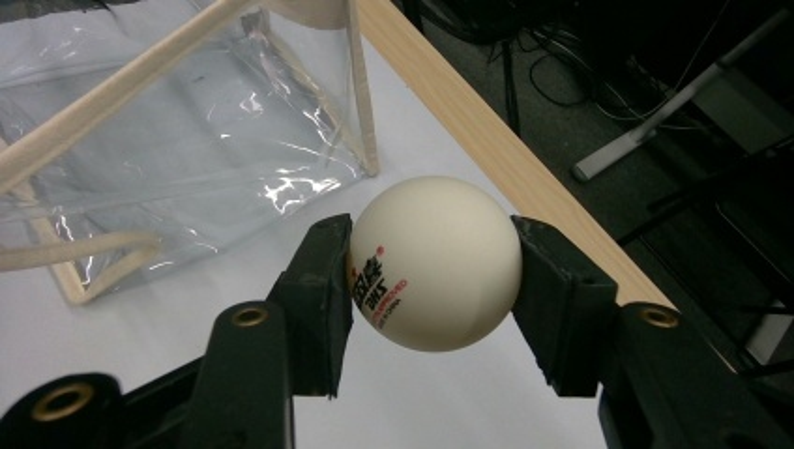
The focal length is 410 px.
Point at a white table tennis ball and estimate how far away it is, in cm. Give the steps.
Location: (433, 238)
Edge pixels: (436, 176), (436, 350)
Span in the image = 350 − 176 = 174 px
Physical span ≈ 3.8 cm
Depth = focal length × physical span / span in the image = 410 × 3.8 / 174 = 9.0 cm
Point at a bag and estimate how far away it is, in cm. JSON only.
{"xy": [176, 133], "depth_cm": 34.5}
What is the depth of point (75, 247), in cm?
20.0
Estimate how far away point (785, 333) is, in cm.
124.9
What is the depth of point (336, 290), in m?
0.076
